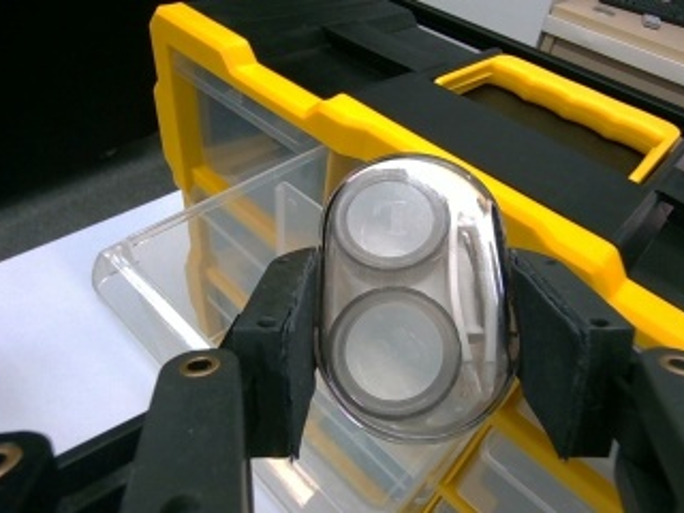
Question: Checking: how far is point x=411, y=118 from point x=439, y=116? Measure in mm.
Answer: Best guess: 14mm.

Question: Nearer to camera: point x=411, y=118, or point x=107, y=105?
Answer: The nearer one is point x=411, y=118.

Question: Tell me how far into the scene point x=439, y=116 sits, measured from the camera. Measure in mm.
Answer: About 198mm.

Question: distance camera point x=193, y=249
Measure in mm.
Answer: 178mm, roughly.

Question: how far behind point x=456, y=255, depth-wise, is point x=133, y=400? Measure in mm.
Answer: About 338mm.

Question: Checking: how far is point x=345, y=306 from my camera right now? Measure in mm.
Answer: Point x=345, y=306 sits about 85mm away.

